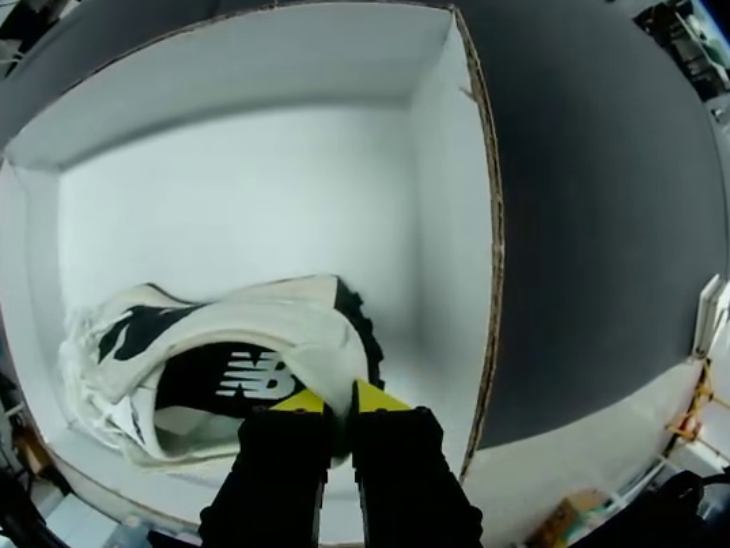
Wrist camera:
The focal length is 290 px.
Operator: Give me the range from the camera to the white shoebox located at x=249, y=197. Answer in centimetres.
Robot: Approx. 18.8 cm
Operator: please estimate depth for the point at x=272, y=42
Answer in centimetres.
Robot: Approx. 10.8 cm
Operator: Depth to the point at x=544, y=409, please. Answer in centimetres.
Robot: Approx. 22.9 cm
